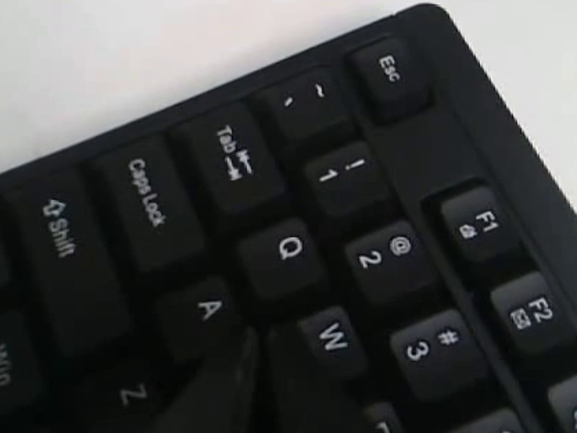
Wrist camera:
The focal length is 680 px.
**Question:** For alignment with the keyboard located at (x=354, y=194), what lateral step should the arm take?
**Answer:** Close to 20 millimetres to the right.

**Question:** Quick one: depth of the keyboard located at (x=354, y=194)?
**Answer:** Approximately 137 millimetres.

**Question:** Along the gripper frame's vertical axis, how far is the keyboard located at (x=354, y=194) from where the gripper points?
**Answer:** I'd say 30 millimetres up.

